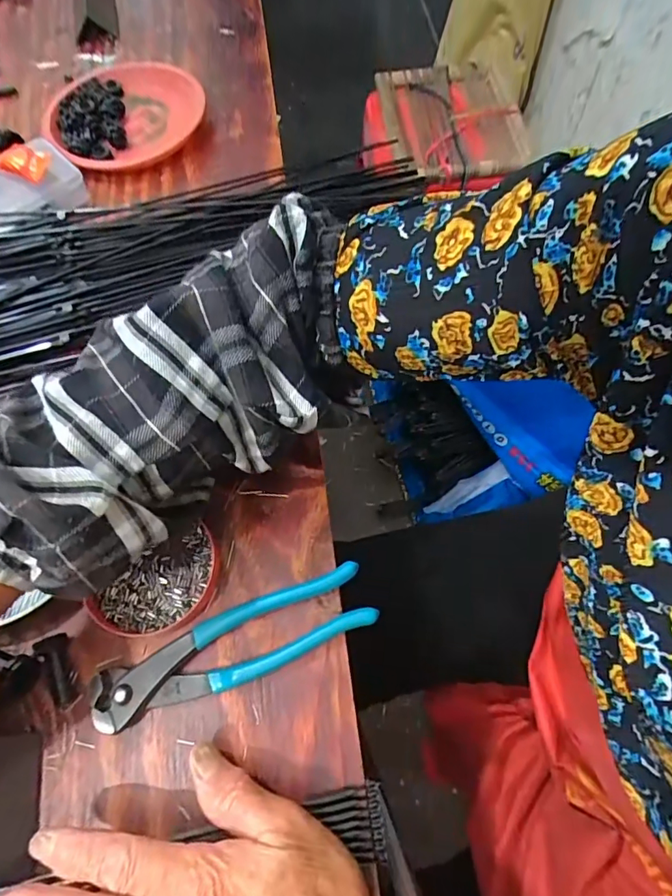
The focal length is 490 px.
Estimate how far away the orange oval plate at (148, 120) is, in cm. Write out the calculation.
Edge pixels: (58, 148), (200, 82)
Real size ≈ 15.4 cm
Size in pixels = sqrt((200 - 58)^2 + (148 - 82)^2) = 157 px
Depth = focal length * real size / size in pixels = 490 * 15.4 / 157 = 48.1 cm
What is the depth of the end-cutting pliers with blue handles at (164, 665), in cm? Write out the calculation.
Edge pixels: (95, 729), (375, 609)
Real size ≈ 17.7 cm
Size in pixels = sqrt((375 - 95)^2 + (729 - 609)^2) = 305 px
Depth = focal length * real size / size in pixels = 490 * 17.7 / 305 = 28.4 cm
